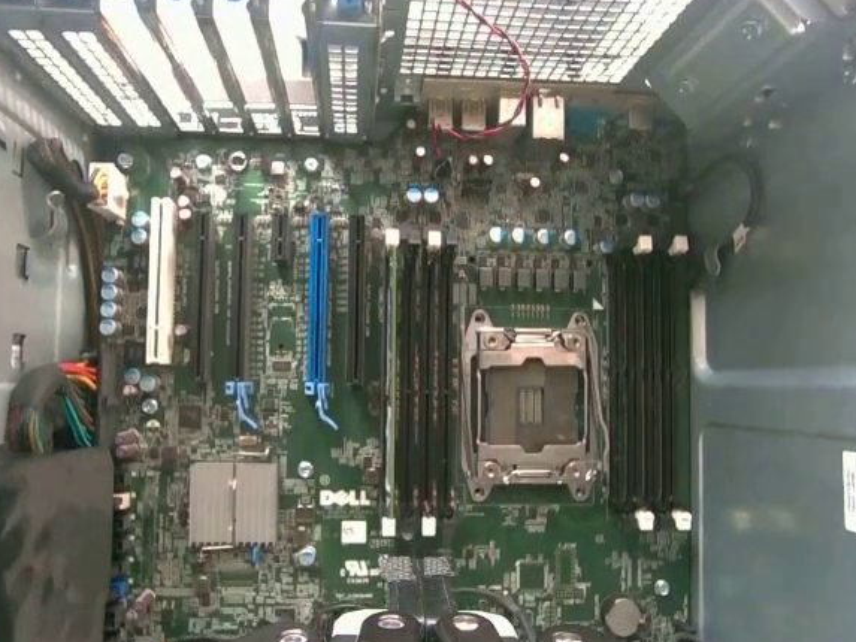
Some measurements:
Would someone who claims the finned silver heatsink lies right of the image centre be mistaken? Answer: yes
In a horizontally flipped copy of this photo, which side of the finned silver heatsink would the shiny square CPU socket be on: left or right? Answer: left
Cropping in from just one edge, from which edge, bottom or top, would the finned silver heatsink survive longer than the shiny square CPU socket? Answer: top
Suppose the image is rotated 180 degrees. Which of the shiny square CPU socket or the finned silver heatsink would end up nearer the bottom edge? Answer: the shiny square CPU socket
